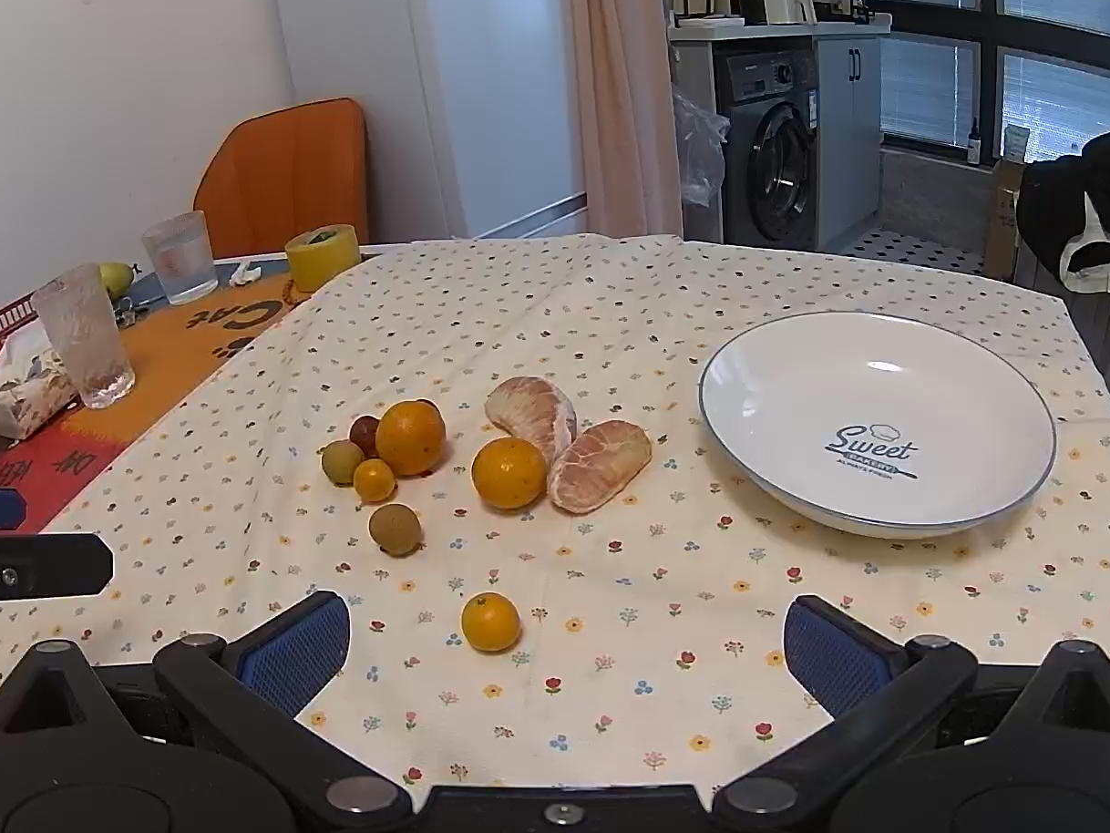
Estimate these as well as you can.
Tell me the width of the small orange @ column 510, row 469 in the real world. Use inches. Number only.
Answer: 1.5
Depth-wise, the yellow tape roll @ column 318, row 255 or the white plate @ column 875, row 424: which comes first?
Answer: white plate
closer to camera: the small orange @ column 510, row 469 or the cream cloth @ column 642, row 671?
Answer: cream cloth
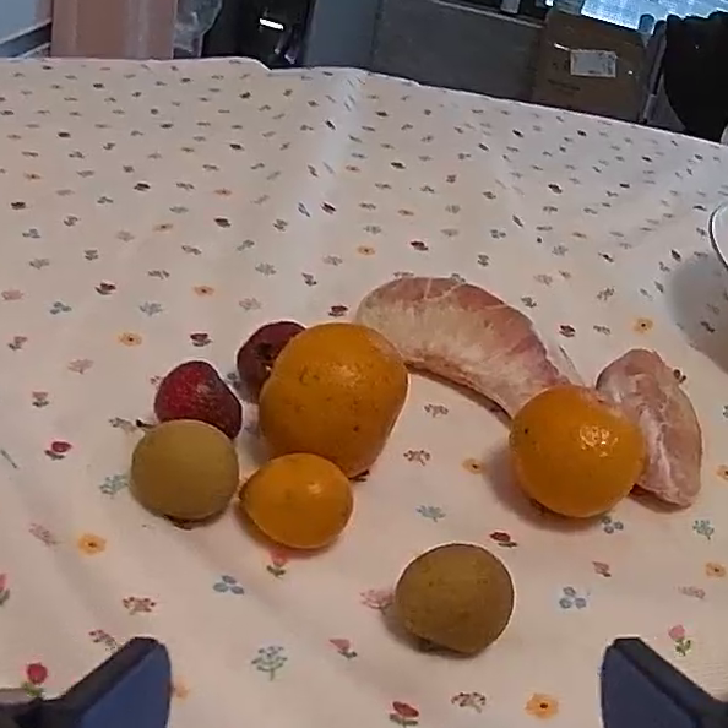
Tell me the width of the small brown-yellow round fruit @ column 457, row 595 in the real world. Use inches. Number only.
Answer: 1.1
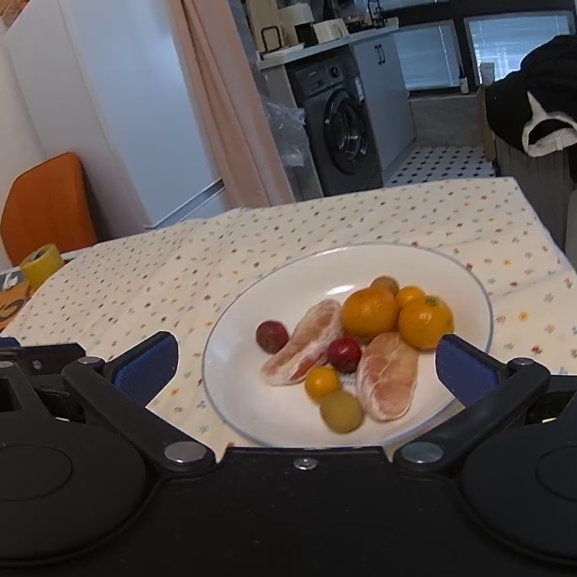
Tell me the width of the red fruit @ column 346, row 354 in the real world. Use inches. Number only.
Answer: 0.9
